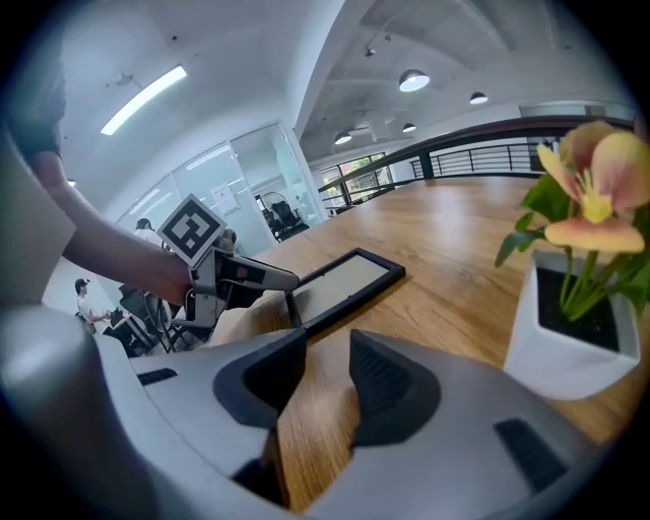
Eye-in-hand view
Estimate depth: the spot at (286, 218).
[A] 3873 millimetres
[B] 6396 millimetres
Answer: [A] 3873 millimetres
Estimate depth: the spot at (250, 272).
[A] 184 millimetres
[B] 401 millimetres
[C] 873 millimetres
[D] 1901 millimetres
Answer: [A] 184 millimetres
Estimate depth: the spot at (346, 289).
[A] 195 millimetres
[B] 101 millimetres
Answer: [A] 195 millimetres
